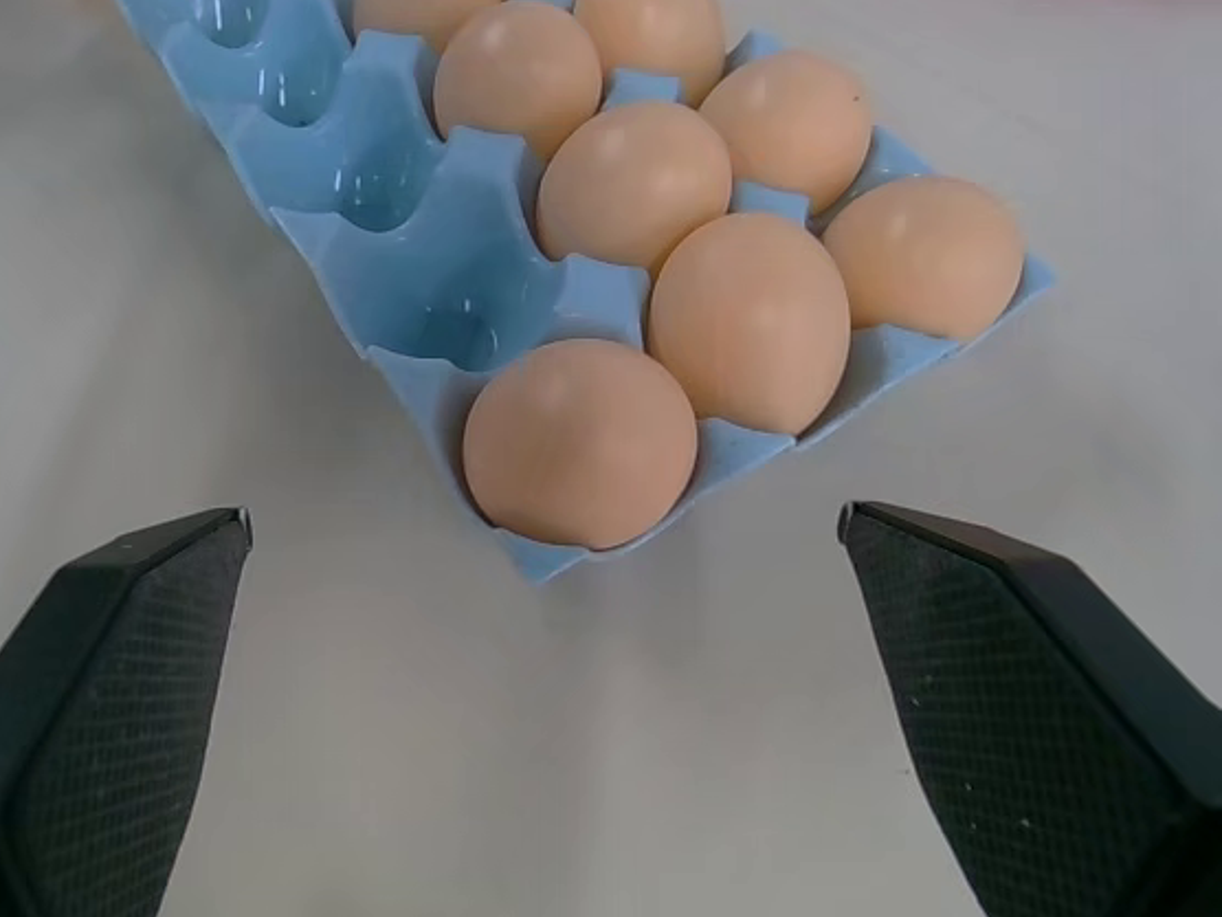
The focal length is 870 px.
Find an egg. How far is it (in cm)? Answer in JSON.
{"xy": [579, 451], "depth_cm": 14.4}
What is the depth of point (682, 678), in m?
0.162
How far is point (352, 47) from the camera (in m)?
0.238
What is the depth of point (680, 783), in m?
0.150
